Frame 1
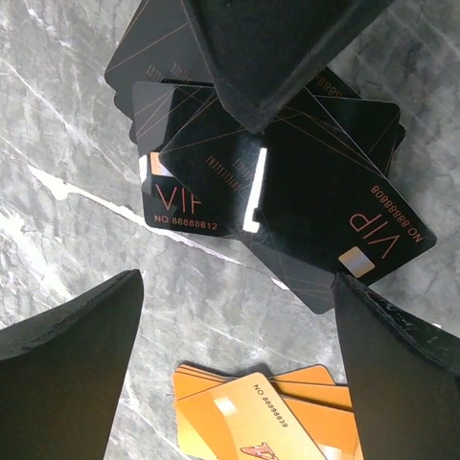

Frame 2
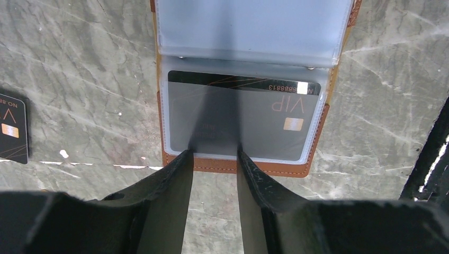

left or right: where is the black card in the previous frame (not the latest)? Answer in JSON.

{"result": "right"}

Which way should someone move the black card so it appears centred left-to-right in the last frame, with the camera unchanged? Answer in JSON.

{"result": "right"}

